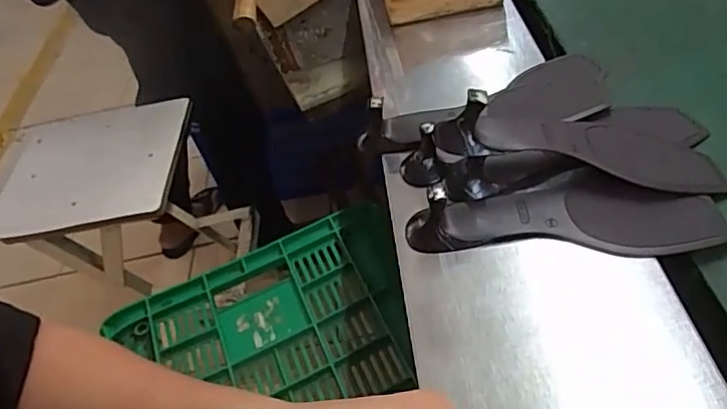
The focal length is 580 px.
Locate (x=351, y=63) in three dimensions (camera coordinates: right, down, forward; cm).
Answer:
(-1.6, -22.8, 94.1)

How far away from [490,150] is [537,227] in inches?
2.93

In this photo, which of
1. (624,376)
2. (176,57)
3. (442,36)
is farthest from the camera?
(176,57)

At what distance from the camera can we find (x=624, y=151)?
0.485m

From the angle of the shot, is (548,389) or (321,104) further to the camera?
(321,104)

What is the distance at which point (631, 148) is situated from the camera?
489mm

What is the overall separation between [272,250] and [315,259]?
60mm

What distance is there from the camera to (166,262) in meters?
1.781

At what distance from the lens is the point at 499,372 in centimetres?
39.4

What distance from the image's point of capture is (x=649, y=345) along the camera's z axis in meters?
0.379

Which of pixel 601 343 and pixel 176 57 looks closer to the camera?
pixel 601 343

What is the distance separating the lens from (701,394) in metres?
0.351

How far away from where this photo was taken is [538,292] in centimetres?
42.8

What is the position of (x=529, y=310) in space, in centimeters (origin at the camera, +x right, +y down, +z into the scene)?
(12.4, 7.8, 42.0)

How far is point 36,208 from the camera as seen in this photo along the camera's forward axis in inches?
40.74

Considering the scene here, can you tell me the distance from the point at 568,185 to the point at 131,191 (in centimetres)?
75.3

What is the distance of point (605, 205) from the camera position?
1.531 ft

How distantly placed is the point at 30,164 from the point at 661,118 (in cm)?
106.6

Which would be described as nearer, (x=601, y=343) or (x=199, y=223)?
(x=601, y=343)

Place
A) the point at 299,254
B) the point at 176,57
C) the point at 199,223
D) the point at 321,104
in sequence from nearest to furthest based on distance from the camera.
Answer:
1. the point at 299,254
2. the point at 321,104
3. the point at 199,223
4. the point at 176,57

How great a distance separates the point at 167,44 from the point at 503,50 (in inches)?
41.83

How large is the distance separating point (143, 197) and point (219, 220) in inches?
16.02

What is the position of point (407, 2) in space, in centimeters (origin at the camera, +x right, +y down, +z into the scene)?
(5.7, -25.1, 71.5)
